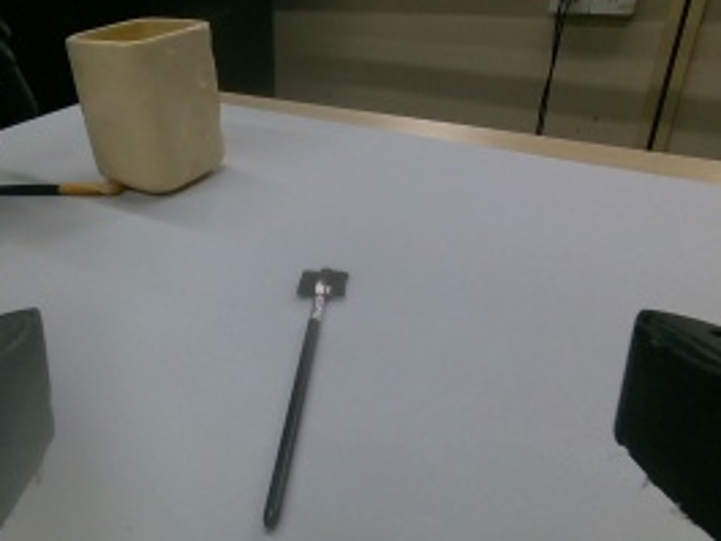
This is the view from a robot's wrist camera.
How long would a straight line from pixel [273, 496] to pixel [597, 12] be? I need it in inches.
Around 56.8 inches, point to point.

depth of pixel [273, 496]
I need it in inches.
Looks like 7.9 inches.

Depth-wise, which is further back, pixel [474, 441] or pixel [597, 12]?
My answer is pixel [597, 12].

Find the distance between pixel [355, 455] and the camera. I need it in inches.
I'd say 8.7 inches.

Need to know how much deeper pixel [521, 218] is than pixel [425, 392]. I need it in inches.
About 5.2 inches.

